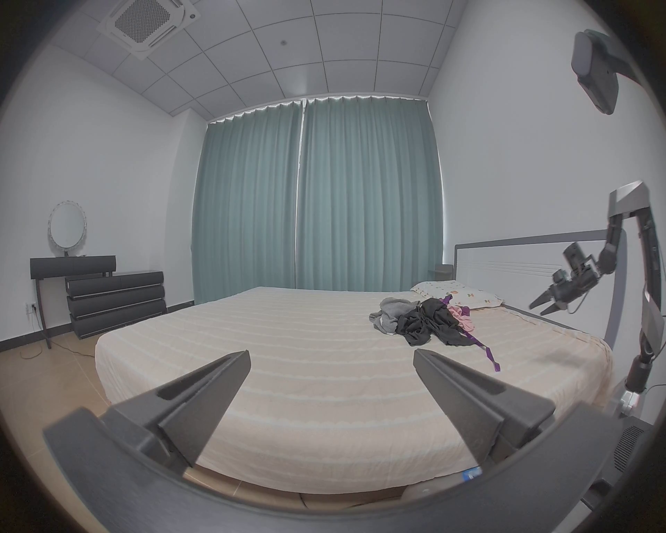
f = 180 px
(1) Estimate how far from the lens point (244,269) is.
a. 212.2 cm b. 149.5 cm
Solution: a
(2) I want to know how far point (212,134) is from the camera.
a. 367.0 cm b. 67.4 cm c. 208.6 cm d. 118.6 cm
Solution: c
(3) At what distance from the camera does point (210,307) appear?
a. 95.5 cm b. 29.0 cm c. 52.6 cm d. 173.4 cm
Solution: a
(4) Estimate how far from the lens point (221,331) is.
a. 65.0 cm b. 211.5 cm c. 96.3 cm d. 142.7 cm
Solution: a
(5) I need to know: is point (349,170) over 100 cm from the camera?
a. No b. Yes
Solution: b
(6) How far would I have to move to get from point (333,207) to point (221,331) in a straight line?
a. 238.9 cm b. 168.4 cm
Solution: b
